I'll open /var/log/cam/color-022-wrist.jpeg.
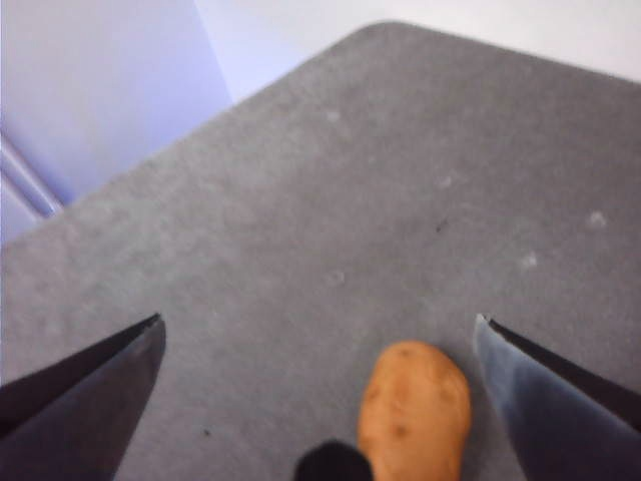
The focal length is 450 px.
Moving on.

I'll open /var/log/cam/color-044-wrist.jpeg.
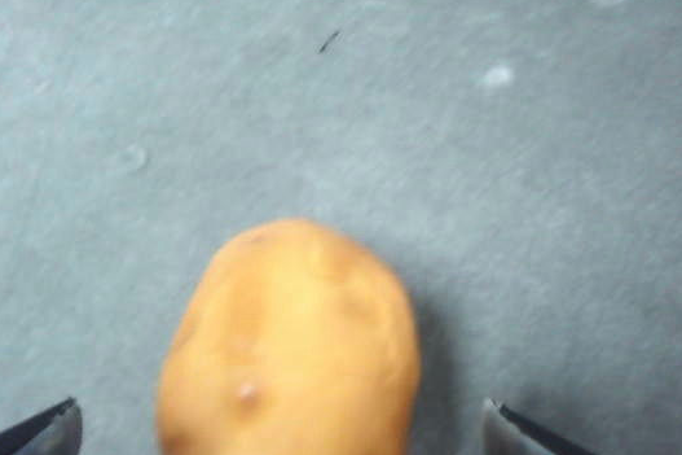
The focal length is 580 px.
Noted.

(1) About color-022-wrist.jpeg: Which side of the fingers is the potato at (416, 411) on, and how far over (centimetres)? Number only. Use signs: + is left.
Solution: -4.8
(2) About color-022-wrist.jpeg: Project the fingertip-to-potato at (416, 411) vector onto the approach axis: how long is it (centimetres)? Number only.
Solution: 8.1
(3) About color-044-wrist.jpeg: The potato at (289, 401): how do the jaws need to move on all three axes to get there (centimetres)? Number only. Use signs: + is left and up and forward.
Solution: (0.1, 0.9, -0.9)
